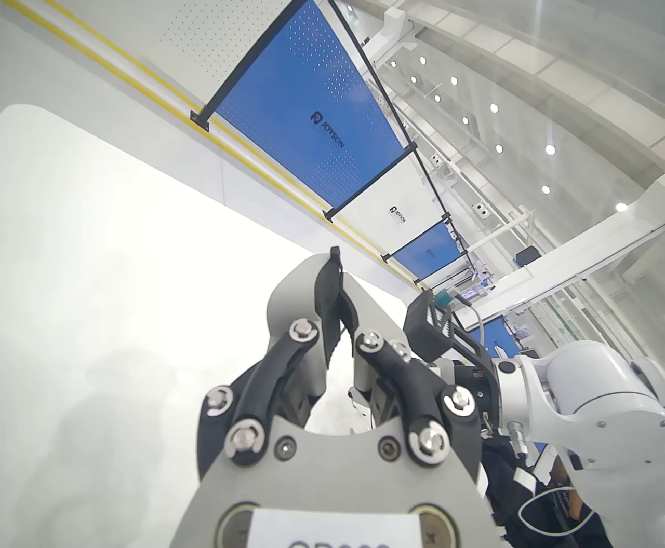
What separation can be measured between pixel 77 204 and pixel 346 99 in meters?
2.09

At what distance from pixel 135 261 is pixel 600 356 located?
0.44 meters

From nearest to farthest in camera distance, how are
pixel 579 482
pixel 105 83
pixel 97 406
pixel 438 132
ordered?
pixel 97 406
pixel 579 482
pixel 105 83
pixel 438 132

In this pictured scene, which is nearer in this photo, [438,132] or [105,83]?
[105,83]

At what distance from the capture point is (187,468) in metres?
0.17

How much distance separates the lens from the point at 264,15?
1326mm

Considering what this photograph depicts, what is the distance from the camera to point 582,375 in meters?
0.21

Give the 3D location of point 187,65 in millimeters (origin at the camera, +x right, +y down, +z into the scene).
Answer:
(-915, -1254, 1401)

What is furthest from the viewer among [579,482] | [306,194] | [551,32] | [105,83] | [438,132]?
[438,132]

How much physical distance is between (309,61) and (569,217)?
18.612 feet

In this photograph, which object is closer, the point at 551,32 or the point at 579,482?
the point at 579,482

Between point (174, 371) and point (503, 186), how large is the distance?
6.48m

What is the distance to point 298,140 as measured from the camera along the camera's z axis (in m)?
1.99

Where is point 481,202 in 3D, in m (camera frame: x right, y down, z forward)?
(3.089, -1.552, 5.321)

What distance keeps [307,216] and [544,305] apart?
5629 millimetres

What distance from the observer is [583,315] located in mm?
4684

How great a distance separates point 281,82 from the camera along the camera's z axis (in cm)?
163.5

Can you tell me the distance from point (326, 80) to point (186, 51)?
0.88 meters

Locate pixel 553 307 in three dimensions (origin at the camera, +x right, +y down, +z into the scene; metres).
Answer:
(4.541, 0.725, 5.060)

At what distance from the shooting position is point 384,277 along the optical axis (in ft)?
11.14

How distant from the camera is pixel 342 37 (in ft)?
4.92

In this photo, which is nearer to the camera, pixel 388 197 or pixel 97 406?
pixel 97 406

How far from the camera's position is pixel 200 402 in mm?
207
